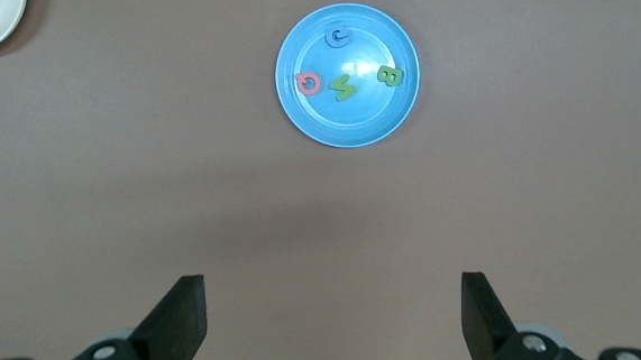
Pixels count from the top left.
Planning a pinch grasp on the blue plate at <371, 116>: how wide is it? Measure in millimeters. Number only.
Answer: 202
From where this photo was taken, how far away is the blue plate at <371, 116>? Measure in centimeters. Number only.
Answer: 61.9
